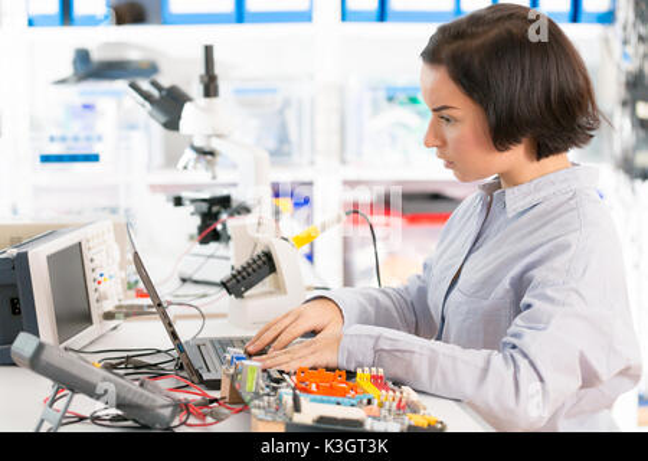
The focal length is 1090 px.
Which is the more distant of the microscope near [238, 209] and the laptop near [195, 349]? The microscope.
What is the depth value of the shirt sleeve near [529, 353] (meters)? 1.156 meters.
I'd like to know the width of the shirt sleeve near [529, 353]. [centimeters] 16.5 centimeters.
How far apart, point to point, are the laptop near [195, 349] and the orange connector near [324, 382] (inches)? 10.9 inches.
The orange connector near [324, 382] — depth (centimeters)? 118.0 centimeters.
